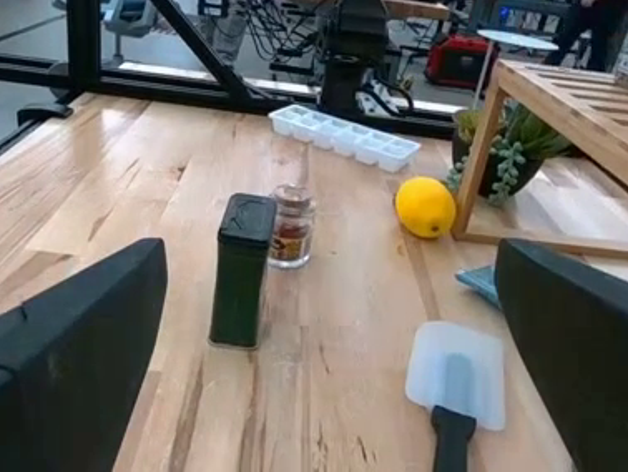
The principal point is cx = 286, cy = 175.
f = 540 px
Give the 3D coordinates of the black lid relative to the camera origin, in cm, with the axis convention x right, y up, z backward.
-2.1, -3.5, -31.9

Using a camera-centered coordinate system with x right, y up, z backward, where is the lemon, in cm?
12.6, -3.1, -48.1

